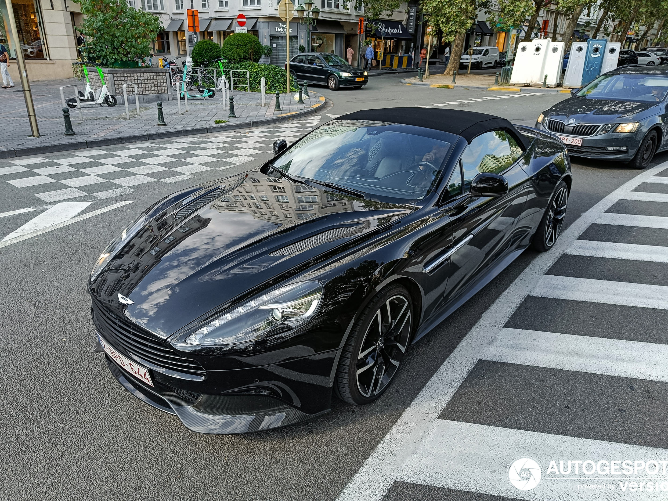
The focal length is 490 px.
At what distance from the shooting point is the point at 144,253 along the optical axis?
3032 millimetres

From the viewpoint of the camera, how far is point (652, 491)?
2455 mm

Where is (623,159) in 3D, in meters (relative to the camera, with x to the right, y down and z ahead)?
(5.16, -1.63, 8.71)

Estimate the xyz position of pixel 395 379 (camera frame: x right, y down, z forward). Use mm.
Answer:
(409, 857, 3259)

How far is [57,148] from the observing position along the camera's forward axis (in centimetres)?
1029

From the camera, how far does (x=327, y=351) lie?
252 centimetres

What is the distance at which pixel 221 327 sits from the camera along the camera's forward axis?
2398 mm

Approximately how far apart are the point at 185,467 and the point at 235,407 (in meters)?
0.45

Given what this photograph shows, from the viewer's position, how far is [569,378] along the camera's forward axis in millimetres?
3303

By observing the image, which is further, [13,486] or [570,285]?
[570,285]

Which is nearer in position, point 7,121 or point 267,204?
point 267,204

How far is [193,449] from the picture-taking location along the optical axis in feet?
8.72

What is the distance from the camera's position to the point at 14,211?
6.44m

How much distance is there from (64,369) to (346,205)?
2197 mm

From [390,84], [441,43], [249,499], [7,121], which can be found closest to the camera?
[249,499]

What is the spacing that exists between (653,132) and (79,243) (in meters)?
9.53

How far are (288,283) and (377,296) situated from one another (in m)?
0.54

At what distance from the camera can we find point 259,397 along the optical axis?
8.04 feet

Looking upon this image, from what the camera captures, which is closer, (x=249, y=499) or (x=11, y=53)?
(x=249, y=499)

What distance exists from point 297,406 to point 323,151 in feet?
7.18

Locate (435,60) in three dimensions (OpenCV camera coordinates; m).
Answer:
(10.13, -19.06, 48.92)

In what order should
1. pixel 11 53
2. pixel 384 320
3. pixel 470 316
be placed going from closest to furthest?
pixel 384 320 < pixel 470 316 < pixel 11 53

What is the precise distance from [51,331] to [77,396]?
0.96 meters
